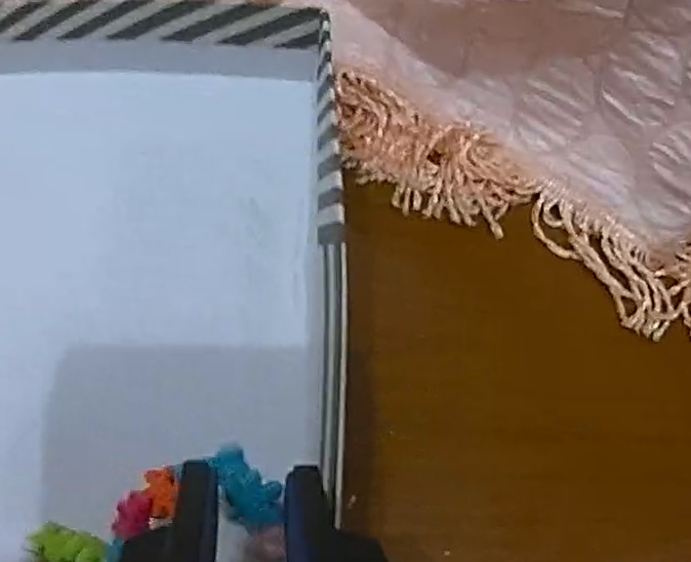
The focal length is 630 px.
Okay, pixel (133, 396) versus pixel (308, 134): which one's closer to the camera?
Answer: Looks like pixel (133, 396).
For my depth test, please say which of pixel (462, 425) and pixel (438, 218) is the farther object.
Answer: Pixel (438, 218) is deeper.
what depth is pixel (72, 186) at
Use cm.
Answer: It's 20.1 cm away.
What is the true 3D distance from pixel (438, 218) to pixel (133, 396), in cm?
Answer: 12.4 cm
